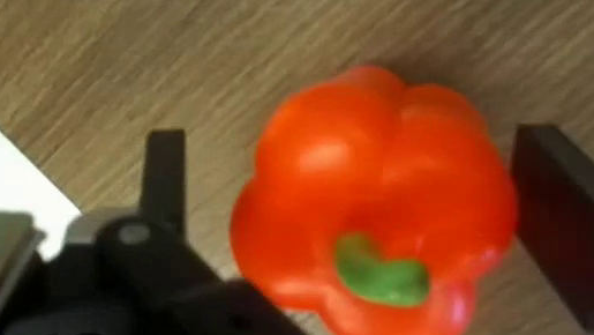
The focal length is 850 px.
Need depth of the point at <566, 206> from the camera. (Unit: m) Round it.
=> 0.14 m
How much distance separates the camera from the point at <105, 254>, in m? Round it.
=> 0.12 m
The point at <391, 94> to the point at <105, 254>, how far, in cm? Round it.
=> 8 cm
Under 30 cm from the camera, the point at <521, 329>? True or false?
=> true
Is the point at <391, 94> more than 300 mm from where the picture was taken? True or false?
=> false
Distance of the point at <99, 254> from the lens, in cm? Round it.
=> 12 cm
